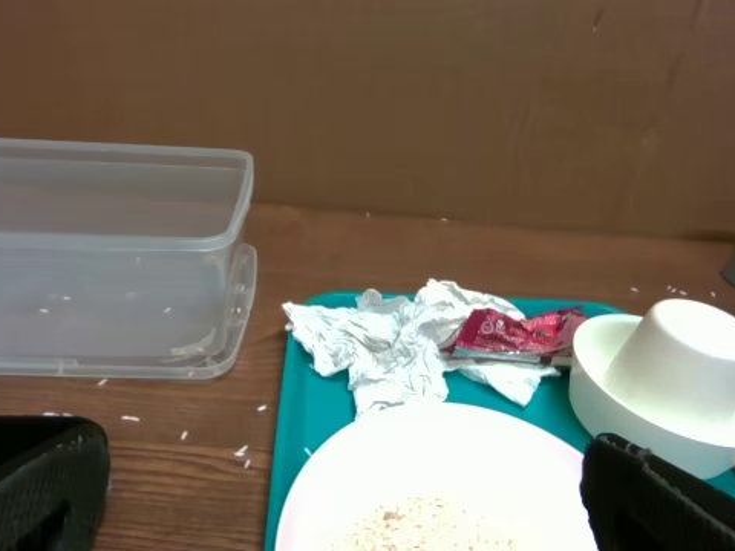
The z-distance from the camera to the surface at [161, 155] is 417mm.
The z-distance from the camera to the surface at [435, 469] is 287mm.
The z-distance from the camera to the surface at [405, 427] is 300mm.
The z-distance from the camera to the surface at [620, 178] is 605mm.
